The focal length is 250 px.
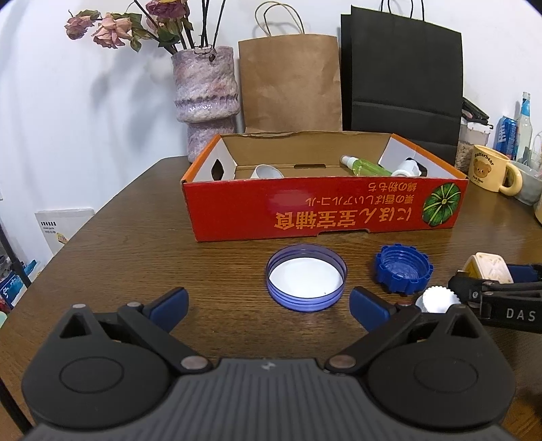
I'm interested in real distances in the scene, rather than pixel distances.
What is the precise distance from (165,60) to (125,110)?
0.175 metres

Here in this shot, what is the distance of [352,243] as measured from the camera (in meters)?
0.256

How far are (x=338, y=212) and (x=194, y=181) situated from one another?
14.4 centimetres

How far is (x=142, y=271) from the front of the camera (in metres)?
0.230

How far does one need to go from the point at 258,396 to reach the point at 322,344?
4.98 inches

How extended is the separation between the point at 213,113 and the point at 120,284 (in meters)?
0.346

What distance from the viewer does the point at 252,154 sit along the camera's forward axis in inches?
17.35

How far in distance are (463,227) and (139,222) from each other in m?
0.446

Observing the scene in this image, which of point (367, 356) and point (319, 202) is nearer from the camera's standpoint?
point (367, 356)

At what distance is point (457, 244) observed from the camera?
0.242m

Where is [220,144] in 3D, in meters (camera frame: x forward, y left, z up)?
(0.401, 0.082, 0.136)

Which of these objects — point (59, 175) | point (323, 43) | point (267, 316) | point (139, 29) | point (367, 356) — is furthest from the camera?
point (59, 175)

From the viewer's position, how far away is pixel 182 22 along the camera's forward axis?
1.031 ft

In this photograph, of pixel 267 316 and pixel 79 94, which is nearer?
pixel 267 316

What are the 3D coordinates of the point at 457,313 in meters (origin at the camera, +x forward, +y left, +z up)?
(0.076, -0.075, -0.035)

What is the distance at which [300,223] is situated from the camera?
10.09 inches

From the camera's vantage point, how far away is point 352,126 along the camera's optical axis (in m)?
0.431

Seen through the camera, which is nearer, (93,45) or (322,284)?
(322,284)

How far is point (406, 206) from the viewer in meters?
0.248

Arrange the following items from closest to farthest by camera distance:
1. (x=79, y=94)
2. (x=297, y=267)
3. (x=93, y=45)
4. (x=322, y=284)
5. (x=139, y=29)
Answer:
(x=322, y=284)
(x=297, y=267)
(x=139, y=29)
(x=93, y=45)
(x=79, y=94)

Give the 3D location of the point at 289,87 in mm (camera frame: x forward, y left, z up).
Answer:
(445, -40, 274)

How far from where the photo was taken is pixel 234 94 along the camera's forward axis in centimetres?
45.0

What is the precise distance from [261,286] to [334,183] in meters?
0.115
